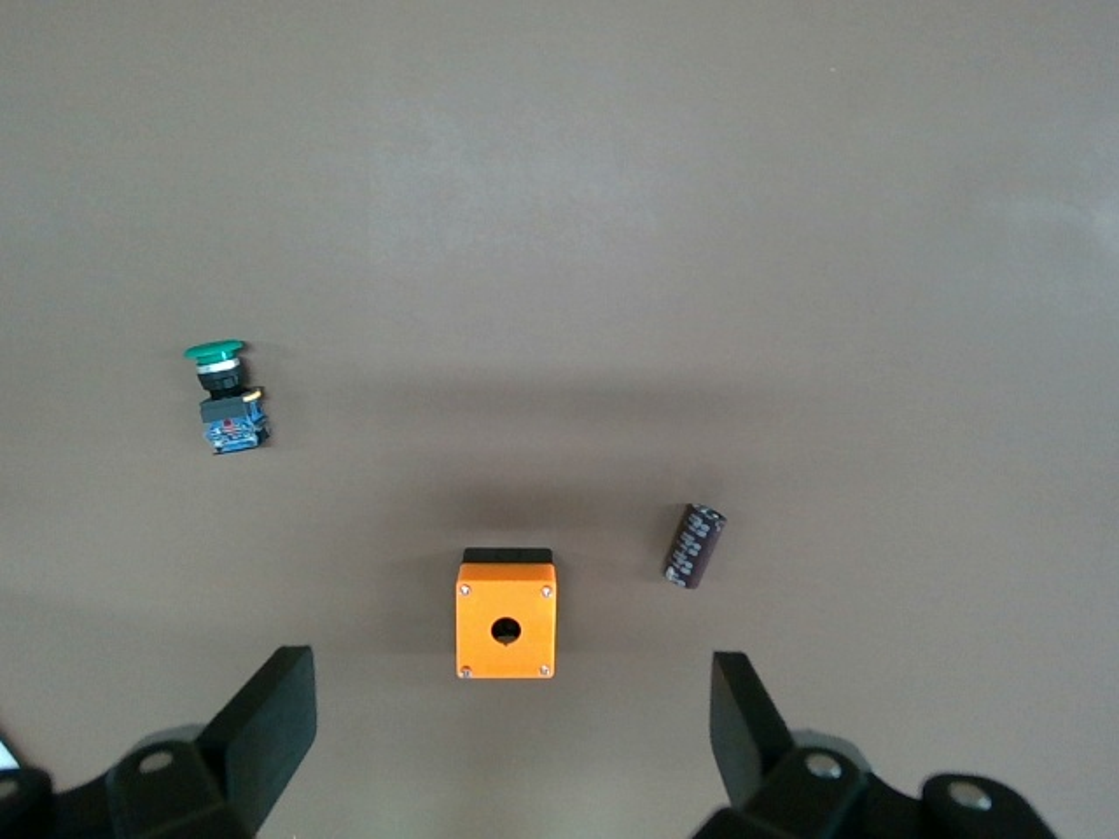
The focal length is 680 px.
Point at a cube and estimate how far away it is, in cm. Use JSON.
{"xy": [504, 616], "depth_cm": 49.3}
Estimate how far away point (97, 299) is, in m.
0.488
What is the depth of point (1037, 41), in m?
0.487
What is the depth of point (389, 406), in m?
0.517
